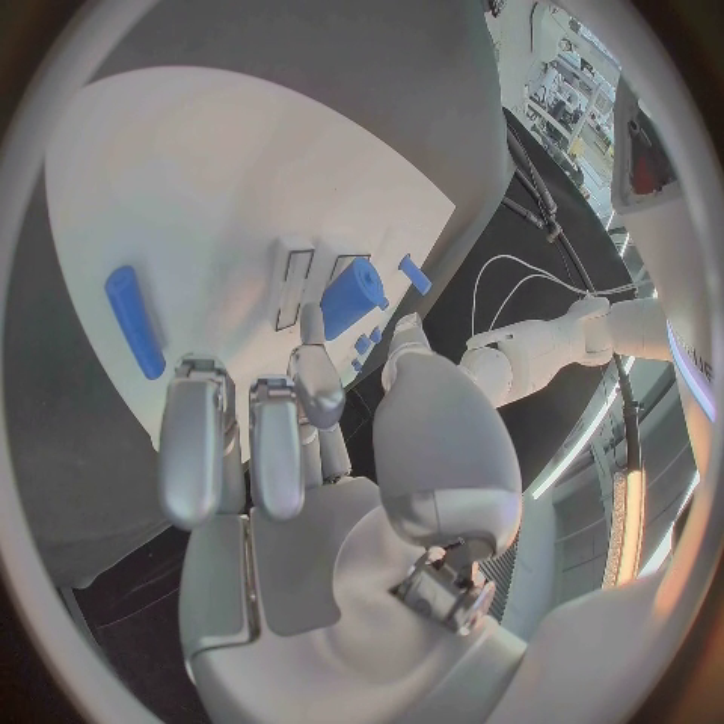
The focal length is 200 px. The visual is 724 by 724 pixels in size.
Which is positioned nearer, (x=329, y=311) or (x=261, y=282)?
(x=261, y=282)

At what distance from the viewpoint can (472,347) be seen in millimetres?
319

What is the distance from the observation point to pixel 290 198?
93 millimetres

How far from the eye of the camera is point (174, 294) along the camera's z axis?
7.6 centimetres

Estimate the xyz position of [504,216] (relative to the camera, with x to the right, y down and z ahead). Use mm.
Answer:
(486, -376, 490)

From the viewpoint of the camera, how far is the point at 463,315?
62.9cm

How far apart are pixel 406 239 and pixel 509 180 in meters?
0.511

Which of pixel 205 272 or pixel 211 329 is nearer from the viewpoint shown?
pixel 205 272

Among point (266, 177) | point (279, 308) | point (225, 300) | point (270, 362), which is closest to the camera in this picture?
point (266, 177)

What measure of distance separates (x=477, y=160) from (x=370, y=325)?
26.0cm

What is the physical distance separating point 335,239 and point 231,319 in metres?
0.085

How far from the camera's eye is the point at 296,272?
0.119 m

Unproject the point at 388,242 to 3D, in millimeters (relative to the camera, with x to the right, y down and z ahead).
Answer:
(34, -97, 192)

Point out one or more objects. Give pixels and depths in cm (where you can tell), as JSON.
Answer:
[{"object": "blue peg", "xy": [134, 322]}, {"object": "blue cylinder", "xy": [352, 297], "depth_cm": 13.8}]

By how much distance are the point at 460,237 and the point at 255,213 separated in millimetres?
444

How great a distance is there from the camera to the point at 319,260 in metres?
0.125

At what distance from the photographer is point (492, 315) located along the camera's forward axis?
0.581 meters

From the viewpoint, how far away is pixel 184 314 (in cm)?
8.7
